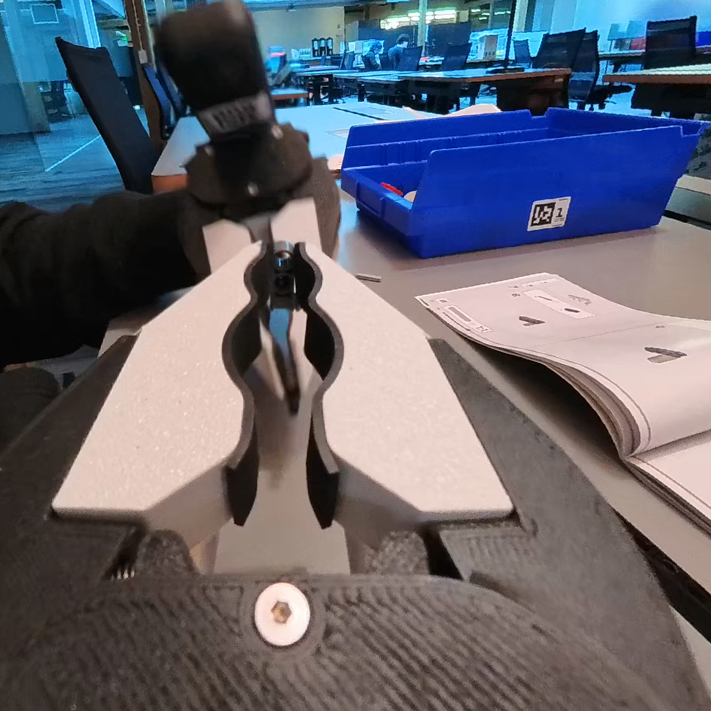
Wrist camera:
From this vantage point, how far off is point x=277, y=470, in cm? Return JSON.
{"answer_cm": 23.0}

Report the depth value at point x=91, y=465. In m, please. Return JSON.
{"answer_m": 0.066}

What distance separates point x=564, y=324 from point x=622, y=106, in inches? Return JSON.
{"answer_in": 236.9}

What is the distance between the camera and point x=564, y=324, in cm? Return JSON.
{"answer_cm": 34.3}

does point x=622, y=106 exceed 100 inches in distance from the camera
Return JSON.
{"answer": true}

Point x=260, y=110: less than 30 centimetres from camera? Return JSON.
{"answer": true}

